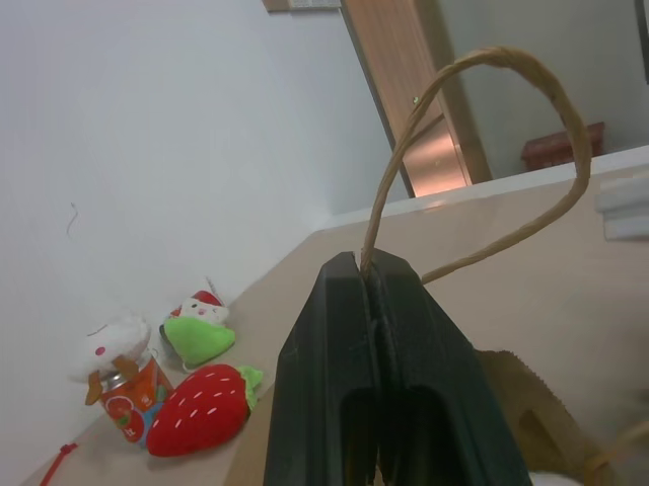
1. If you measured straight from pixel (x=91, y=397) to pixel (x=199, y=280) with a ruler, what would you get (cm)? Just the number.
30.7
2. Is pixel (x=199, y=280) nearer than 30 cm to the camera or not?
No
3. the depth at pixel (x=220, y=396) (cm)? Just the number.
37.4
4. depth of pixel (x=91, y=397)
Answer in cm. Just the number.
38.9
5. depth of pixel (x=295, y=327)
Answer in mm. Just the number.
72
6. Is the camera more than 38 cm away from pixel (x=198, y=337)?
Yes
